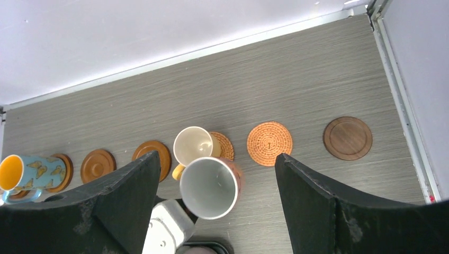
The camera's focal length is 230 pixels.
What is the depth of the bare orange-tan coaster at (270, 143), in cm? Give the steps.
Actual size ≈ 10.0 cm
Edge pixels: (250, 156), (287, 130)
Size in the image = √((287 - 250)² + (156 - 130)²) = 45 px
Depth = focal length × actual size / size in the image = 230 × 10.0 / 45 = 51.1 cm
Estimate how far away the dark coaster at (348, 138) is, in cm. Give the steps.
Actual size ≈ 9.1 cm
Edge pixels: (347, 116), (347, 160)
Size in the image = 160 - 116 = 44 px
Depth = focal length × actual size / size in the image = 230 × 9.1 / 44 = 47.6 cm
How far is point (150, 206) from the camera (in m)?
0.130
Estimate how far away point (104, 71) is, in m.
0.658
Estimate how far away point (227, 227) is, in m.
0.501
